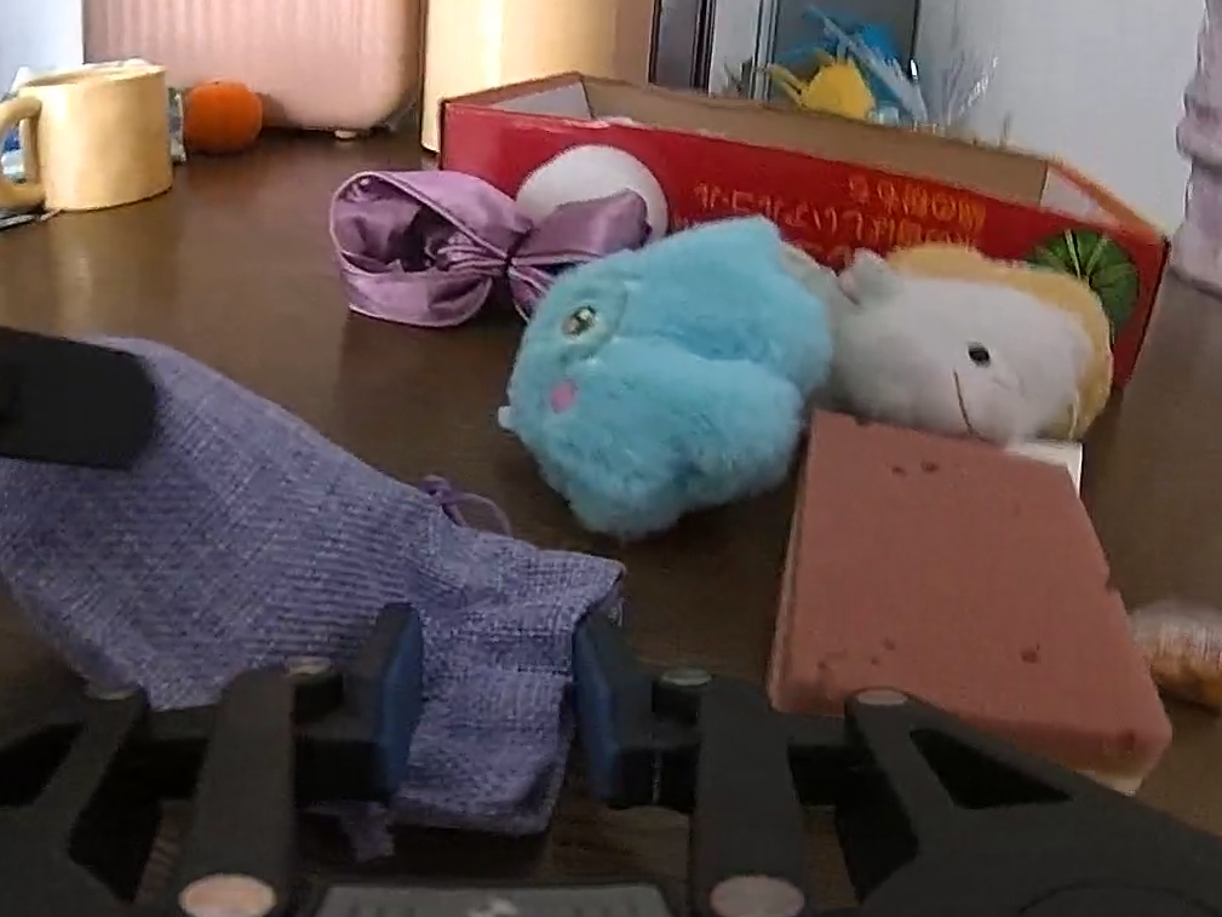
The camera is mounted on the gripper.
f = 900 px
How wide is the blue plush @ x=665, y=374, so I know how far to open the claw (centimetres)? 9
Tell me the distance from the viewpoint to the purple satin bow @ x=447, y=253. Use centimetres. 33
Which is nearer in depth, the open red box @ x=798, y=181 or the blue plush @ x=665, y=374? blue plush
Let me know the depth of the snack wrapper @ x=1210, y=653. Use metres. 0.16
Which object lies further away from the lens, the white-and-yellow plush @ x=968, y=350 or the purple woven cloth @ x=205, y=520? white-and-yellow plush
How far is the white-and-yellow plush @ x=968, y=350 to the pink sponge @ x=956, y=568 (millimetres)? 87
